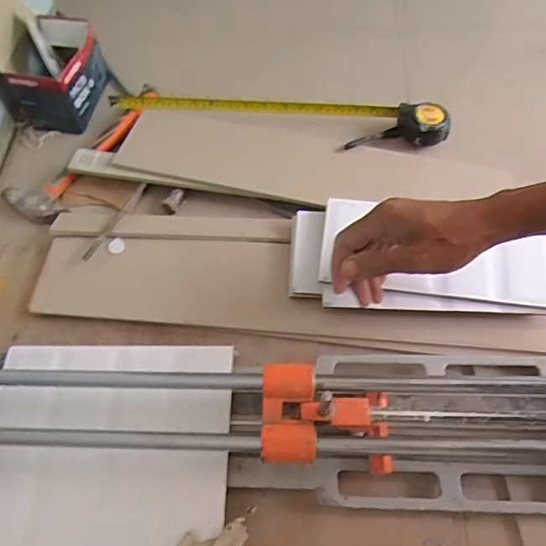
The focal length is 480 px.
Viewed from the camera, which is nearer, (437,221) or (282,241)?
(437,221)

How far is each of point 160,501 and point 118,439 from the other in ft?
0.265

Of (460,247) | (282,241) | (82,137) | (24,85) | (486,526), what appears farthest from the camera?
(82,137)

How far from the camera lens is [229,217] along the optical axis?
2.055ft

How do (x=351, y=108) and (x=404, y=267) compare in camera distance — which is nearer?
(x=404, y=267)

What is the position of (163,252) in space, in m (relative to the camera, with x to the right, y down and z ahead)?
(-0.133, -0.025, 0.587)

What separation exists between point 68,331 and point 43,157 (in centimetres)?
31.7

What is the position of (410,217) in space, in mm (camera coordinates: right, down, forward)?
(117, -47, 419)

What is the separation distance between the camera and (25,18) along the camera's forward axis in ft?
2.315

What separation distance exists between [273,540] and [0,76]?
2.259 feet

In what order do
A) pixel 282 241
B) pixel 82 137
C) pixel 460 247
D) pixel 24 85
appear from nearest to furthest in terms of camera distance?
pixel 460 247, pixel 282 241, pixel 24 85, pixel 82 137

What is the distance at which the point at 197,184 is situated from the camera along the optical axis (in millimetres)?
637

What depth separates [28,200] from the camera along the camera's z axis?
659 millimetres

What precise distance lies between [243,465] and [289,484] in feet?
0.157

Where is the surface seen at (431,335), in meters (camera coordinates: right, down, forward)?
(0.174, 0.069, 0.534)

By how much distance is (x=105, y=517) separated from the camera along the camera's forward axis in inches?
17.31

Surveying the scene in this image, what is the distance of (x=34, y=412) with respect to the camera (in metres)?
0.491

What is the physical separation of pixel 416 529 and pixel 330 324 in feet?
0.717

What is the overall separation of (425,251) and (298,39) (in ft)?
2.365

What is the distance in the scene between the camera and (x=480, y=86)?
840 millimetres

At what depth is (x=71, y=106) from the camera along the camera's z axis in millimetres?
705

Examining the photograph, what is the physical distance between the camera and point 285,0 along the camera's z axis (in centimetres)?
95.8
